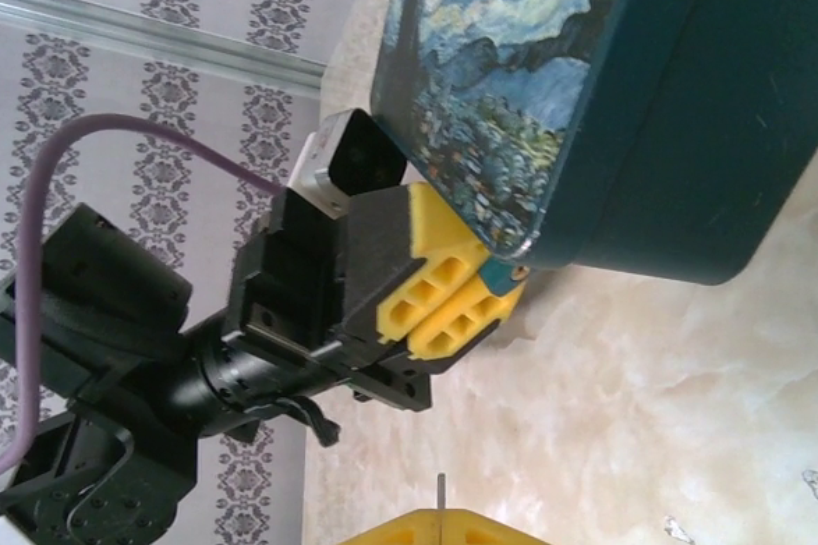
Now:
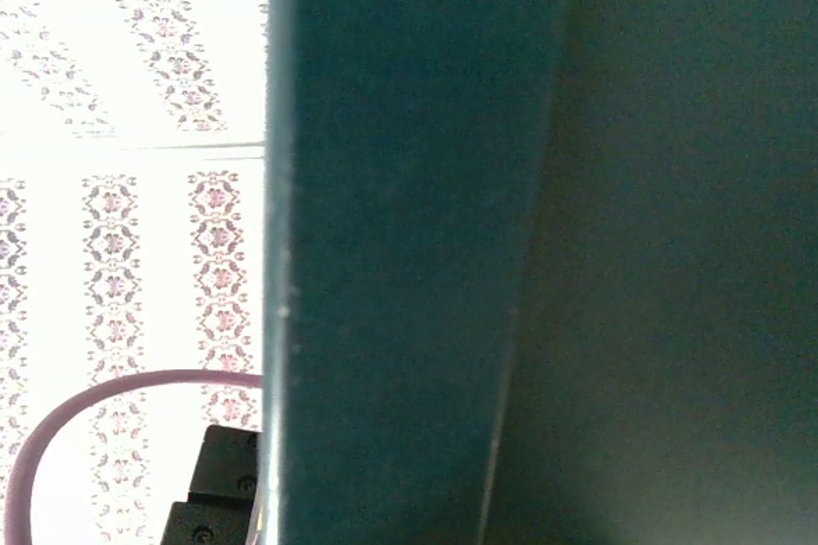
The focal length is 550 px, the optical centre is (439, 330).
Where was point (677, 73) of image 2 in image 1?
out of view
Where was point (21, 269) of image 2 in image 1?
out of view
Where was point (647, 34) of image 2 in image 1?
out of view
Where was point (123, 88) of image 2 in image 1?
out of view
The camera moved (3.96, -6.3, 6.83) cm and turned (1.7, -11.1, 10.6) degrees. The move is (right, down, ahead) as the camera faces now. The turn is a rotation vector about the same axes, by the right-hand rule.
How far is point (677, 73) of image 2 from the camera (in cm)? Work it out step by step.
Match in image 1: out of view, so can't triangulate
Depth ≈ 4.0 cm
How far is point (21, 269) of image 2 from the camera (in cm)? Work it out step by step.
Match in image 1: out of view, so can't triangulate
Depth ≈ 70.6 cm
